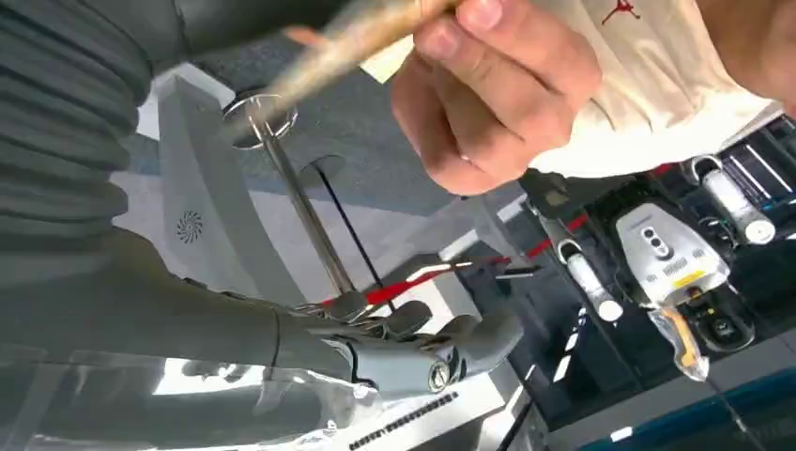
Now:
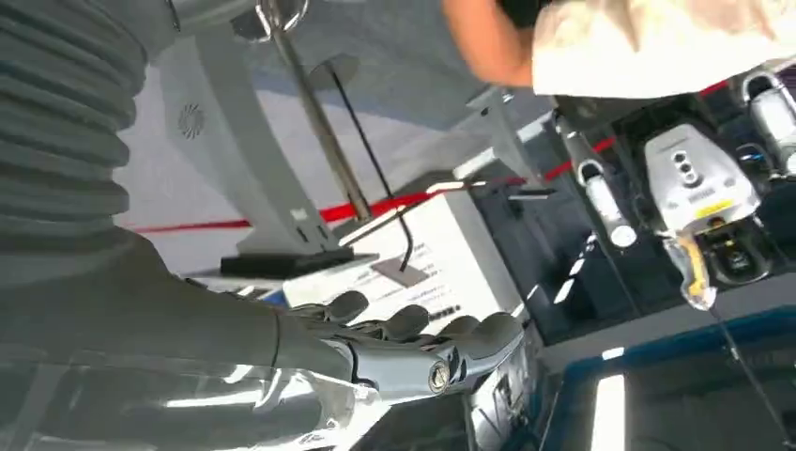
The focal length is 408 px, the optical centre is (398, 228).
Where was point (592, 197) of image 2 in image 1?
[575, 274]
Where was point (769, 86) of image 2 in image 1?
[713, 167]
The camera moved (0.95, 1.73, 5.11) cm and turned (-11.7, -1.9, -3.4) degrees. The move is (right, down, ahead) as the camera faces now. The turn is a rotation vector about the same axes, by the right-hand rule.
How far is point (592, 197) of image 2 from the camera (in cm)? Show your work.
Same point in image 1: (575, 274)
Lens distortion: small
Corrected for the turn = (575, 274) rotated by (11.7, 1.9, 3.4) degrees = (590, 201)
Parallax in y = 201 - 197 = 4 px, too small to triangulate
Depth ≈ 168.9 cm
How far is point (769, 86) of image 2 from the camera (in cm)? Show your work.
Same point in image 1: (713, 167)
Lens distortion: small
Corrected for the turn = (713, 167) rotated by (11.7, 1.9, 3.4) degrees = (758, 96)
Parallax in x = 758 - 769 = -11 px
Pixels from centre = 758 - 398 = 360 px
Depth = (focal length × move right - pixels from centre × move ahead) / parallax = (408 × 0.95 - 360 × 5.11) / (-11) = (387.6 - 1839.6) / (-11) = -1452 / (-11) = 132.0 cm
